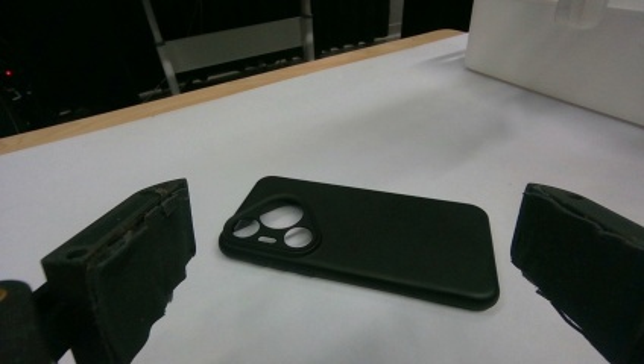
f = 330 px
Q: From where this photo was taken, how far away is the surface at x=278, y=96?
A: 0.398 metres, roughly.
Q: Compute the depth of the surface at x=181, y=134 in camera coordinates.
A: It's roughly 0.336 metres from the lens.
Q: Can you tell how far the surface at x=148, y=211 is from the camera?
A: The camera is 0.072 metres from the surface at x=148, y=211.
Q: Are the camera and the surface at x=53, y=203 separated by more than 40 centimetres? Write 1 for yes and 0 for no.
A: 0
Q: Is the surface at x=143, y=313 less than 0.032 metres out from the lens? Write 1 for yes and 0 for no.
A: 0
